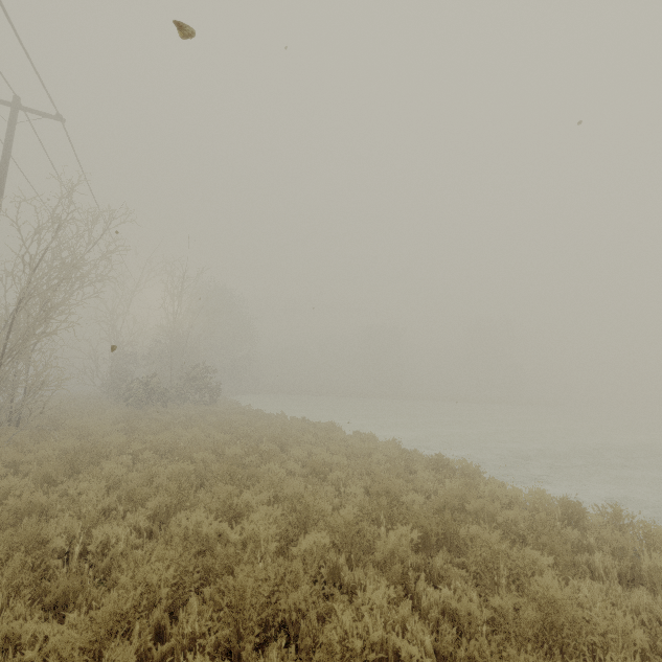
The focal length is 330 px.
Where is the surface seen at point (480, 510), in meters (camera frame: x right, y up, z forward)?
(2.74, -3.33, 6.10)

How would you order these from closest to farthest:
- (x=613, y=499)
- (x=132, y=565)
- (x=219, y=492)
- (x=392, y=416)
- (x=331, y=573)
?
(x=132, y=565), (x=331, y=573), (x=219, y=492), (x=613, y=499), (x=392, y=416)

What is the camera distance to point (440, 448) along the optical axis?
15059 millimetres

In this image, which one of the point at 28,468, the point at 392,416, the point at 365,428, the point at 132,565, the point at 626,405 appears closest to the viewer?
the point at 132,565

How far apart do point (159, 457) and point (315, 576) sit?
22.6ft

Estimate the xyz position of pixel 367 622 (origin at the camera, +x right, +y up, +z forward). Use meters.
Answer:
(0.37, -2.98, 3.36)

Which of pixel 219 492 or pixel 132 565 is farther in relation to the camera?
pixel 219 492

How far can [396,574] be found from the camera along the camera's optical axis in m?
4.14

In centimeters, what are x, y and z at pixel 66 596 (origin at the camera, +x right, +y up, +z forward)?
(-291, -294, 364)

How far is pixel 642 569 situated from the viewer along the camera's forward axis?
14.8ft

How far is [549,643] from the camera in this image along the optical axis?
319 centimetres

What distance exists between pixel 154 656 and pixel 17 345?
10.4m

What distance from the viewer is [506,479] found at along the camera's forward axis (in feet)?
34.0

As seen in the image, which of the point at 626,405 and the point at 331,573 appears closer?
the point at 331,573

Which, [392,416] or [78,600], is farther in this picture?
[392,416]

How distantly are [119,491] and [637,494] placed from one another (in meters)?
13.4

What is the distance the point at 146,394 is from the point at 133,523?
19.4 metres

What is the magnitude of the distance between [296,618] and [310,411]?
102 feet

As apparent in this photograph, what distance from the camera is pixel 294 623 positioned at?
3.55 m

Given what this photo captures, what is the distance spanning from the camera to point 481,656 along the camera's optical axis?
9.90 ft
